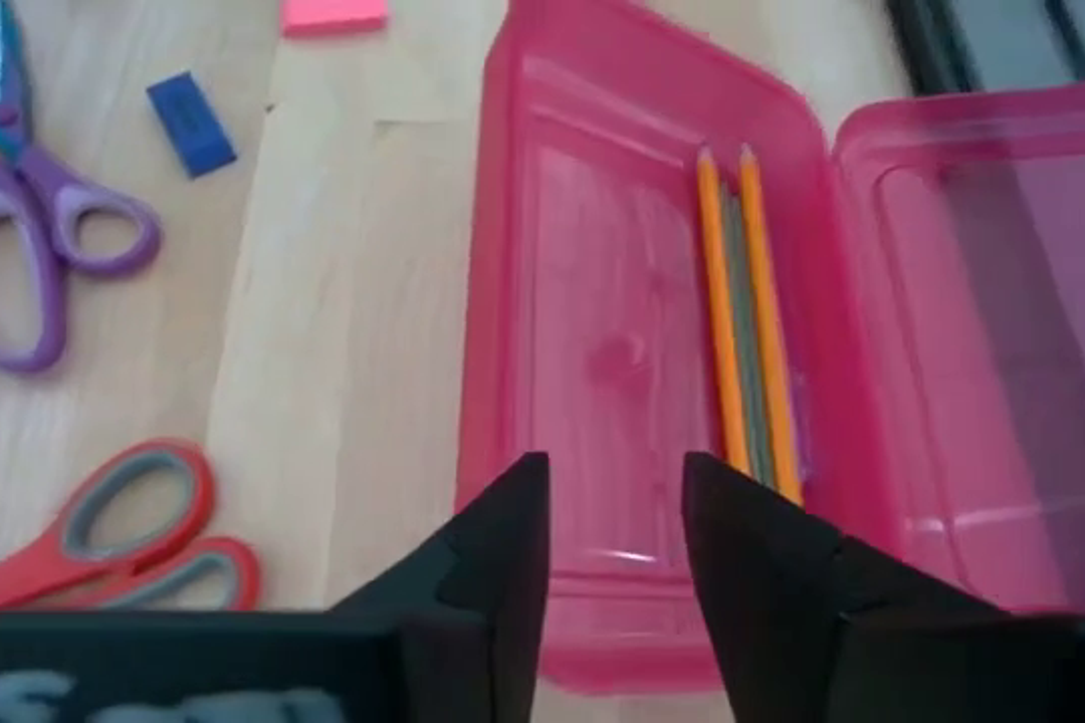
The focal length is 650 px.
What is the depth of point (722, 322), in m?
0.242
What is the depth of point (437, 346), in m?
0.245
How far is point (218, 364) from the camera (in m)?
0.237
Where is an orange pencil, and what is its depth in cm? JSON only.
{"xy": [752, 179], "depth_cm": 26.2}
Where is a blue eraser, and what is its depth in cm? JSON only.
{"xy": [193, 129], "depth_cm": 27.0}
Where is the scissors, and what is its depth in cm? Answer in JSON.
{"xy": [29, 191], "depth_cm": 25.2}
